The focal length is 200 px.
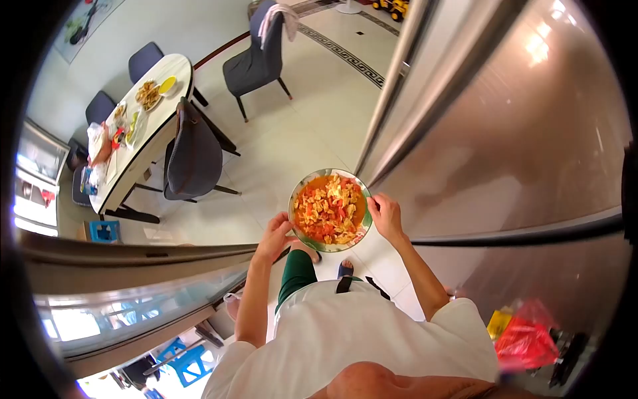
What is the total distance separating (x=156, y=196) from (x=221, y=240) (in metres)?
0.822

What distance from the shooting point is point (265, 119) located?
5.586ft

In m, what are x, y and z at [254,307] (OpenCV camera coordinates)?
(-0.161, 0.251, 0.379)

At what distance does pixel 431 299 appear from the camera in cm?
38.6

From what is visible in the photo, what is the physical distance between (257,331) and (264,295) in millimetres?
92

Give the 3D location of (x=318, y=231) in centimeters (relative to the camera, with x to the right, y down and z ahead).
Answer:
(-2.1, 9.1, 48.7)

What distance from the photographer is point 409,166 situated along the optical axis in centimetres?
167.9

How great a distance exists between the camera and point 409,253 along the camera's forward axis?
43.1cm

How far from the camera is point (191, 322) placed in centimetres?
113.7

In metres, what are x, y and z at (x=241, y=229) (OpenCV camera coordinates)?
(-0.765, 0.322, 1.695)

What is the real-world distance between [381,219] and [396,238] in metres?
0.055

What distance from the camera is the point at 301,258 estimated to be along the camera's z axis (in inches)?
31.70

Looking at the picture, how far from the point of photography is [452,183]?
125.1 centimetres

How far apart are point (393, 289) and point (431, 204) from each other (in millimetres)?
764

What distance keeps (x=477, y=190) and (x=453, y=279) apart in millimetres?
844

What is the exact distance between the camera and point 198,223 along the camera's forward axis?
158.7cm

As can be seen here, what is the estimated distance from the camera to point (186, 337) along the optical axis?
3.246ft

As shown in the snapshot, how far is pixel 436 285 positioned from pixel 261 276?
39.9cm
